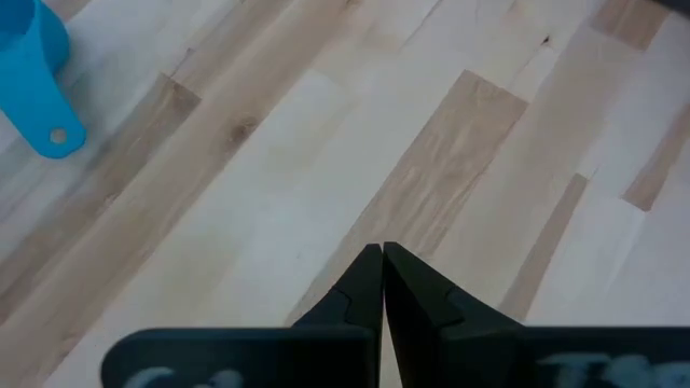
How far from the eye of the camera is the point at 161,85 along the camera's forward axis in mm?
239

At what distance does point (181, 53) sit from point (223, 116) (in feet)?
0.21

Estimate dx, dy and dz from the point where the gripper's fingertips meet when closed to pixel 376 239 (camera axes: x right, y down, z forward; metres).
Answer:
(0.006, 0.005, 0.091)

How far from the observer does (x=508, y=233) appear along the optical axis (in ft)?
0.65

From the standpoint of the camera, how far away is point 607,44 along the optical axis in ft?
0.74

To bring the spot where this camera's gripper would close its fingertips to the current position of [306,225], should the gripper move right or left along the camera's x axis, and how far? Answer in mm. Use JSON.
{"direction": "left", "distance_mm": 35}

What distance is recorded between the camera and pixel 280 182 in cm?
21.4

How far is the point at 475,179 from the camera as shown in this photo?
207 millimetres

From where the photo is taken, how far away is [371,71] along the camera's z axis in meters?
0.23

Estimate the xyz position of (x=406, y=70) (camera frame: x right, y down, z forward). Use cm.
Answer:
(3.9, -8.4, 23.0)

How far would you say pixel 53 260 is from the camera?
0.21 m

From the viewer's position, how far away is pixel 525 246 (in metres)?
0.20

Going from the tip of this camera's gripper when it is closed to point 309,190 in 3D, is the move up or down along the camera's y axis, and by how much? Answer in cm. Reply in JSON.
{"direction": "up", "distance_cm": 2.4}

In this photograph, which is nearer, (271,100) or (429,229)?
(429,229)

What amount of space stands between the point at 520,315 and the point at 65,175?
28.9 cm

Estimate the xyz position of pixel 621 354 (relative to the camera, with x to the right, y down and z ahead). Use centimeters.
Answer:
(2.8, 1.6, 3.5)

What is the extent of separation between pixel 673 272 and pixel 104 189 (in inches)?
13.20

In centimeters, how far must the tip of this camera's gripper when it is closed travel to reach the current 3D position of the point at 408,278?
3.1

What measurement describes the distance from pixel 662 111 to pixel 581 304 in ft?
0.43

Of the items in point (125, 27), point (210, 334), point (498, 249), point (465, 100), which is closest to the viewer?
point (210, 334)

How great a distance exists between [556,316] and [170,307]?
21.2cm

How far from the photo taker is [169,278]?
0.20m

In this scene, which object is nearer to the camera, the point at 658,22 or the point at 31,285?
the point at 31,285

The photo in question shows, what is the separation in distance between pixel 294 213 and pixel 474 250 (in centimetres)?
10.6

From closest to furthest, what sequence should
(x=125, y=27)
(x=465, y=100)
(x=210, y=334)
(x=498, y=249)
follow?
1. (x=210, y=334)
2. (x=498, y=249)
3. (x=465, y=100)
4. (x=125, y=27)

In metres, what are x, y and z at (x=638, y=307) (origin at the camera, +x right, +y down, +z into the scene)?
(0.153, 0.058, 0.183)

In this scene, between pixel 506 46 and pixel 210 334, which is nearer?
pixel 210 334
